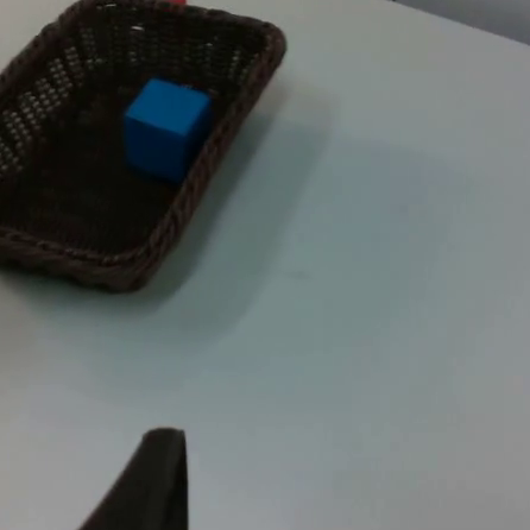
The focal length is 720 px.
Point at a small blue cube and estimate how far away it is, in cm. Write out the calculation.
Location: (166, 121)
Edge pixels: (151, 175), (178, 85)
Span in the image = sqrt((178 - 151)**2 + (175 - 85)**2) = 94 px
Actual span ~ 7.0 cm
Depth = focal length * actual span / span in the image = 720 * 7.0 / 94 = 53.6 cm
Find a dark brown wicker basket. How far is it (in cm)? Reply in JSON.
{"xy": [26, 181], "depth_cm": 55.8}
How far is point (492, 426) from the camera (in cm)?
42.6
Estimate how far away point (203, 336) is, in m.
0.472
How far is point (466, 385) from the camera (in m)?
0.445
